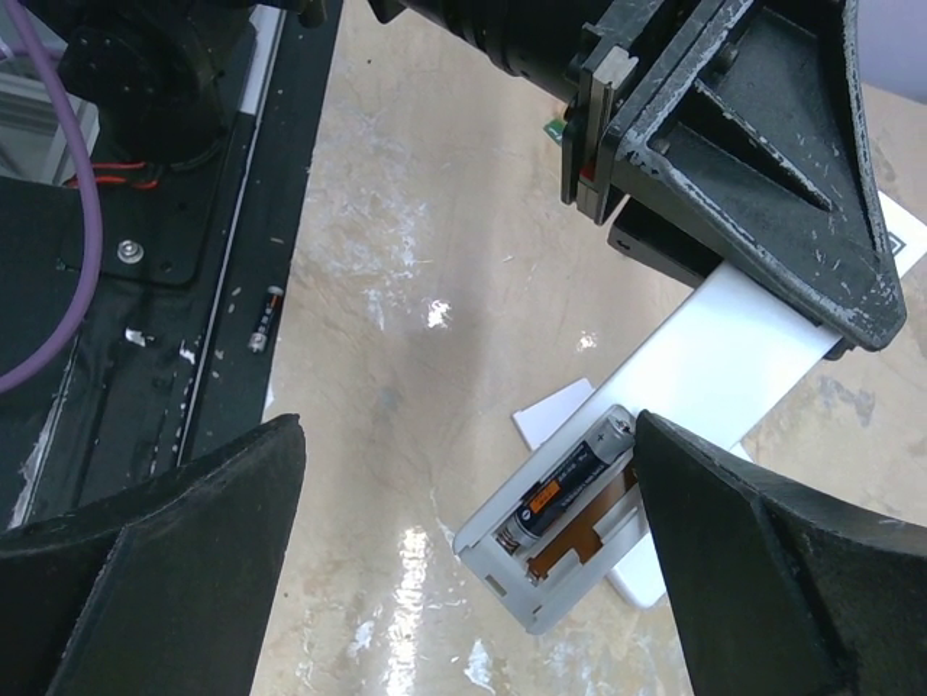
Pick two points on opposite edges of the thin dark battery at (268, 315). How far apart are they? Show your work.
Physical span ~ 4.5 cm
Endpoints: (255, 352), (278, 287)
Apparent span = sqrt((278 - 255)**2 + (352 - 287)**2) = 69 px
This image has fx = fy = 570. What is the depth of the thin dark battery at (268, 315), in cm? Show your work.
Distance from the camera = focal length * physical span / apparent span = 570 * 4.5 / 69 = 37.2 cm
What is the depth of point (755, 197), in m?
0.143
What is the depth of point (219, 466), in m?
0.103
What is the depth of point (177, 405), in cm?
31.4
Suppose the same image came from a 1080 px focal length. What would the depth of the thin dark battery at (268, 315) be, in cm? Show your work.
Distance from the camera = focal length * physical span / apparent span = 1080 * 4.5 / 69 = 70.4 cm
